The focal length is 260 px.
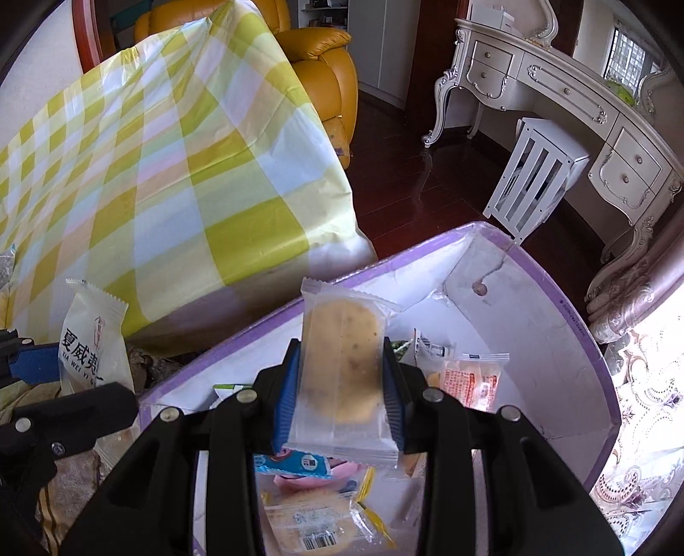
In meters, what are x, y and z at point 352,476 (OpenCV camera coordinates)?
(0.010, 0.165, 0.179)

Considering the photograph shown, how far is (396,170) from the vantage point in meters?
1.165

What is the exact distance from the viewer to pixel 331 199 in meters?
0.166

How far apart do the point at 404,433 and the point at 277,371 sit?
0.052 metres

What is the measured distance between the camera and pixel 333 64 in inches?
29.67

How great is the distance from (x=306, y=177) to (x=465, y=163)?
1.430 m

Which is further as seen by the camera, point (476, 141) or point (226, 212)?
point (476, 141)

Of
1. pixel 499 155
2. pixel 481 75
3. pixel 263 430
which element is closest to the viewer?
pixel 263 430

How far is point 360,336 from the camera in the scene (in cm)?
11.2

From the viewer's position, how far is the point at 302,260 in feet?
0.555

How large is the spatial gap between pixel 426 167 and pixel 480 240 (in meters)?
1.175

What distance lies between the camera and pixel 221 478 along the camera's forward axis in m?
0.044

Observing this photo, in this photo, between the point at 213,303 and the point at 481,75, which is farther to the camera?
the point at 481,75

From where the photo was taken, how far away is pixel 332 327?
115 millimetres

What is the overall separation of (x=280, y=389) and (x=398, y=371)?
4.3 centimetres

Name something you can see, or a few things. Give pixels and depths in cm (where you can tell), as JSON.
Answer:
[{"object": "open purple-rimmed box", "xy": [569, 308]}, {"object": "clear-wrapped biscuit", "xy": [342, 368]}, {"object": "dressing table", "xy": [556, 94]}, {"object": "bench", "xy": [171, 180], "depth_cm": 18.3}, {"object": "white stool", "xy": [535, 175], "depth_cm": 72.2}]

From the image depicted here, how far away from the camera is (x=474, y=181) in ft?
3.819

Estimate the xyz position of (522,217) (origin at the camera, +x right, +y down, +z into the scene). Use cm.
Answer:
(72.4, -25.5, 85.0)
